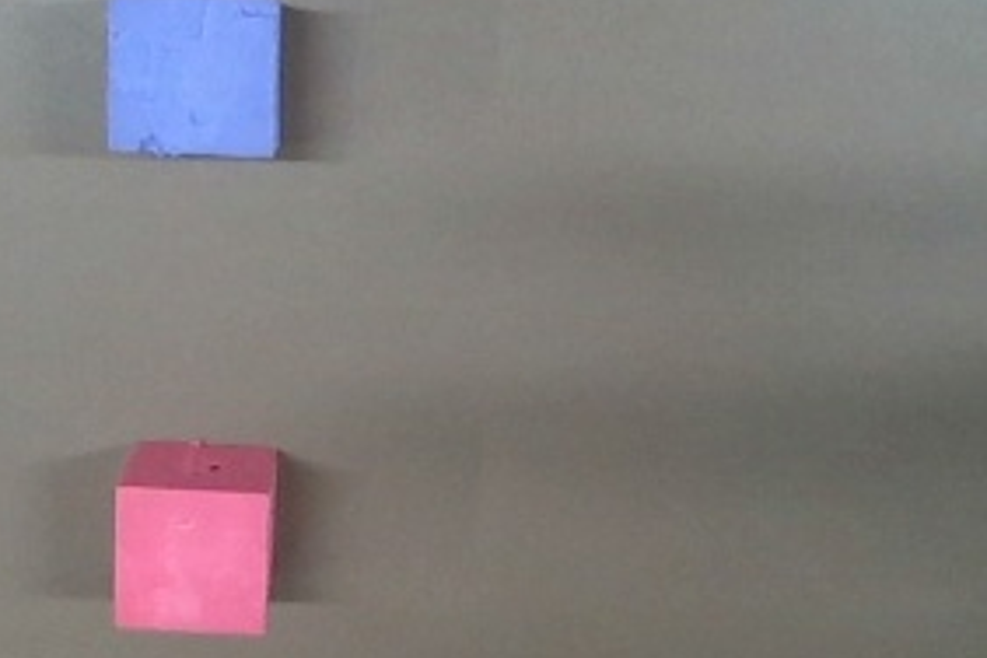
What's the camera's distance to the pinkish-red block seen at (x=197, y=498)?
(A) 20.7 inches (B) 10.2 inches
(A)
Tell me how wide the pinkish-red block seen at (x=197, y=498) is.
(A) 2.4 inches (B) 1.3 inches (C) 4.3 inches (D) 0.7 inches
(A)
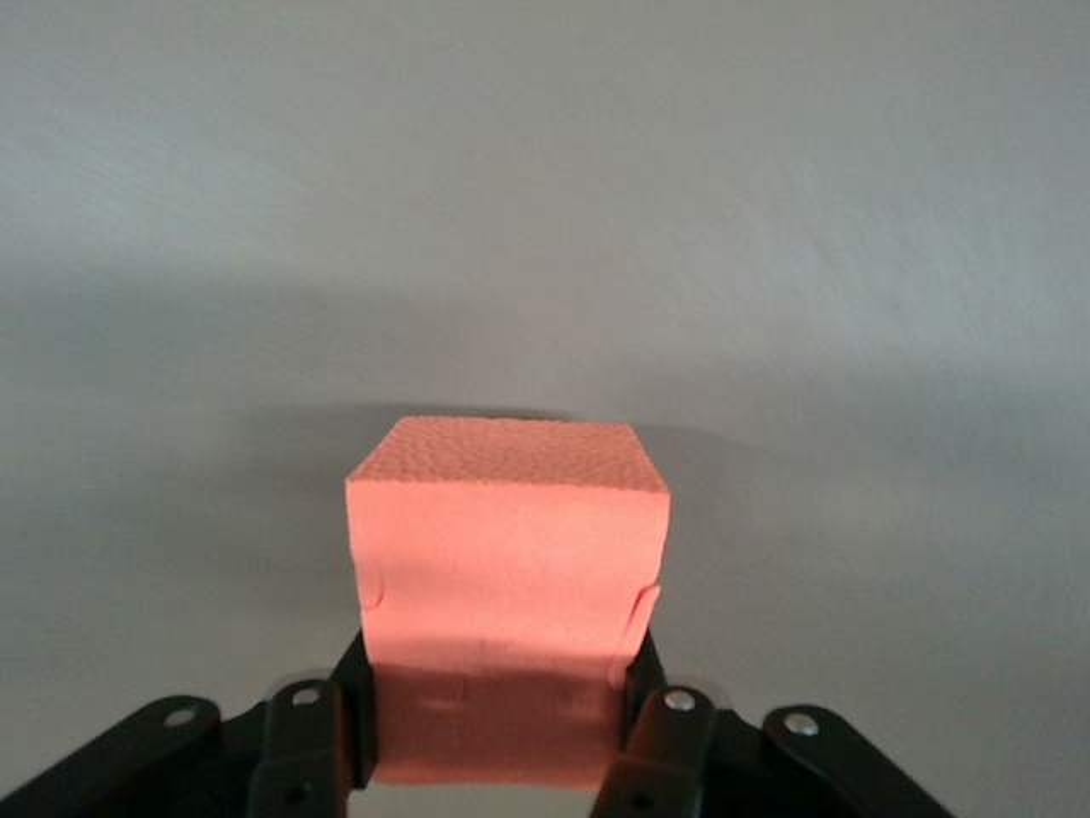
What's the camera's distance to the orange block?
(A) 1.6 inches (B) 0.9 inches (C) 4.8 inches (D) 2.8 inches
(C)
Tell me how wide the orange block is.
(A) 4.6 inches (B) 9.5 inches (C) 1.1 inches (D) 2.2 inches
(D)
